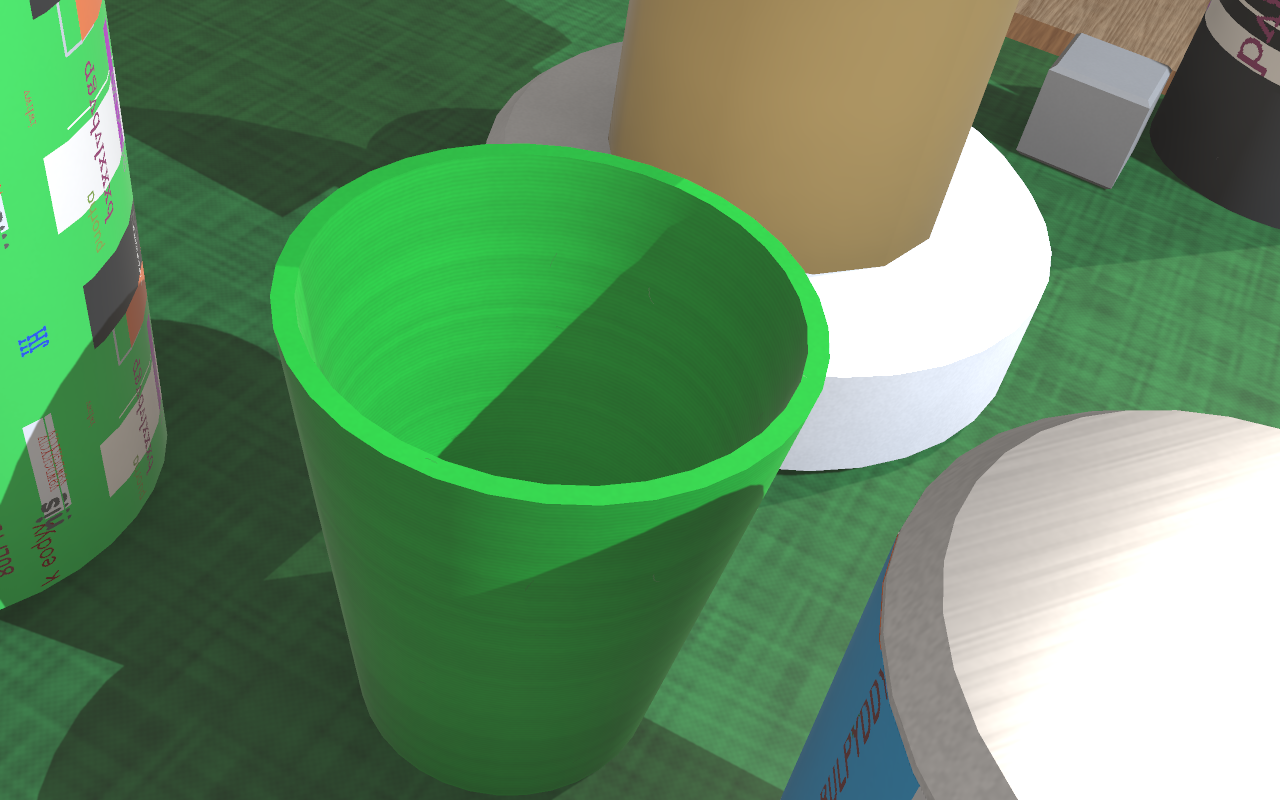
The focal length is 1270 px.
Work out how far the cup at 543,381 is from the camera's viewpoint. (Unit: inches) Tell me briefly.
Answer: Approximately 8.7 inches.
point 89,471 further from lens than the cube at 1093,109
Write 1 for yes and 0 for no.
Answer: 0
Distance between point 651,599 and the cup at 543,381 please
(Unit: inches) Tell me briefly.
Answer: They're about 2.5 inches apart.
Distance from point 361,307 to the cube at 1093,109 (inches)? Tell me briefly.
Answer: Somewhere around 10.2 inches.
Give me the depth of point 133,148. (Unit: inches) Tell me briefly.
Answer: Around 12.7 inches.
Point 361,307: less than 20 inches from camera? Write 1 for yes and 0 for no.
Answer: 1
Looking at this photo, what's the depth of point 803,389 (inches)? Tell me briefly.
Answer: I'd say 6.5 inches.
